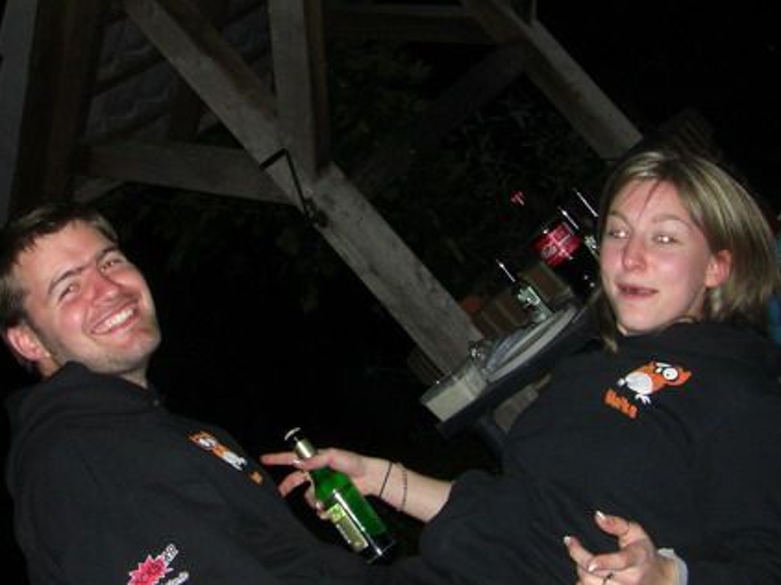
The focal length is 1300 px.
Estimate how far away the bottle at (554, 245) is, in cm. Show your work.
Endpoints: (525, 194), (575, 295)
True size: about 29.5 cm
Size in pixels = sqrt((575 - 525)^2 + (295 - 194)^2) = 113 px
Depth = focal length * true size / size in pixels = 1300 * 29.5 / 113 = 339.4 cm
